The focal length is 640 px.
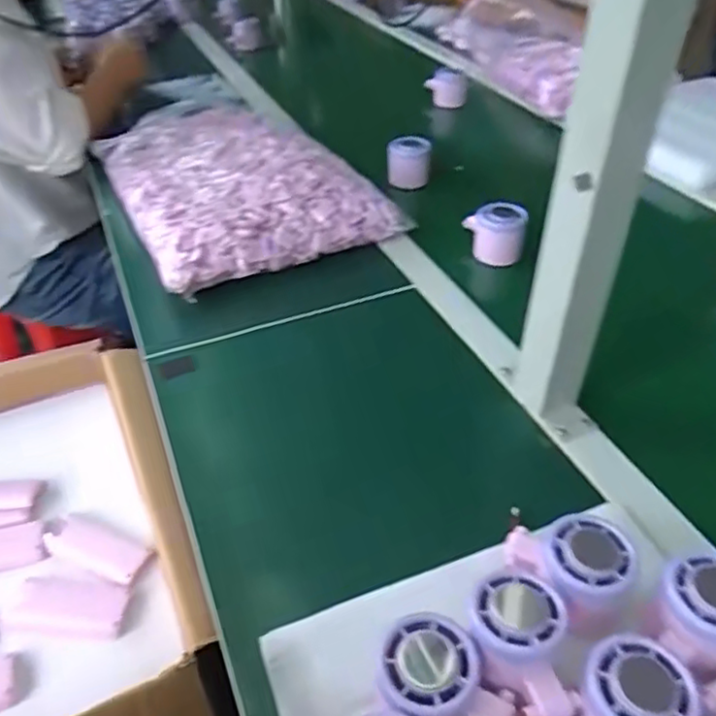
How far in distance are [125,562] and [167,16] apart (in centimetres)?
138.8

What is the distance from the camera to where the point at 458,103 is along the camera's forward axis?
120.5 centimetres

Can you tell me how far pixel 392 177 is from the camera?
2.953 feet

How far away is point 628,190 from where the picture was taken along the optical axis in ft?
1.403

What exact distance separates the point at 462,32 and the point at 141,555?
4.229 ft

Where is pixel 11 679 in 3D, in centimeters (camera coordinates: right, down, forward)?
(-27.7, 25.7, 51.4)

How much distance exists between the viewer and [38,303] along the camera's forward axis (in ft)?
3.659

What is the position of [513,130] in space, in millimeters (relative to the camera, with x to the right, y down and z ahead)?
(295, -431, 1215)

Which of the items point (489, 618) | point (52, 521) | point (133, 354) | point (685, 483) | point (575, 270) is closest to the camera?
point (489, 618)

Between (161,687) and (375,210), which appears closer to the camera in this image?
(161,687)

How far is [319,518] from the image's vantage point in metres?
0.710

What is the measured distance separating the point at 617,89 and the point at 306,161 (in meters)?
0.470

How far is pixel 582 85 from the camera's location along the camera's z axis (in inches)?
15.47

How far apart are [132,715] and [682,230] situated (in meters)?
0.716

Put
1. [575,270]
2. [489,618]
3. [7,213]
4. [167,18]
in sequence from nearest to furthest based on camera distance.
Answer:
[489,618]
[575,270]
[7,213]
[167,18]

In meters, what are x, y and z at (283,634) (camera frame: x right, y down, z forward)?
(-0.048, 0.177, 0.411)

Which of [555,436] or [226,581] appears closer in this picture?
[555,436]

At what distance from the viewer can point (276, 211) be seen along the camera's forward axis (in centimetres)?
73.1

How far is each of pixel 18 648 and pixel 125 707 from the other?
122 millimetres

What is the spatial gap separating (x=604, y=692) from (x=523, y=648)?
0.045m

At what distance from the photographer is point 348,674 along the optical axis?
0.386 m

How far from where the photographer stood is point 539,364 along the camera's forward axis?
0.533 meters

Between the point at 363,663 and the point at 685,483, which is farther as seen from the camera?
the point at 685,483
